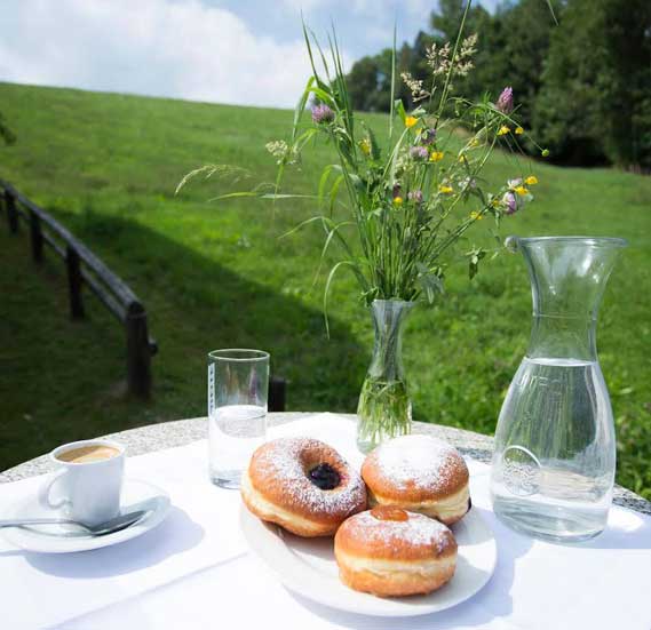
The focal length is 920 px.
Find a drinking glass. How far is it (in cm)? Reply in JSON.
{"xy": [236, 411], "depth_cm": 88.2}
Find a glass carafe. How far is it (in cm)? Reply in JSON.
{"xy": [557, 399], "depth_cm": 78.4}
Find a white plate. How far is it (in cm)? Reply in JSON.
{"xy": [332, 592], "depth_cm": 66.4}
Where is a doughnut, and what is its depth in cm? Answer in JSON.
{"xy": [302, 486], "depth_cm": 73.6}
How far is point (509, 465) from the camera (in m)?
0.792
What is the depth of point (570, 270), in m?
0.775
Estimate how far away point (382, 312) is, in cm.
89.5
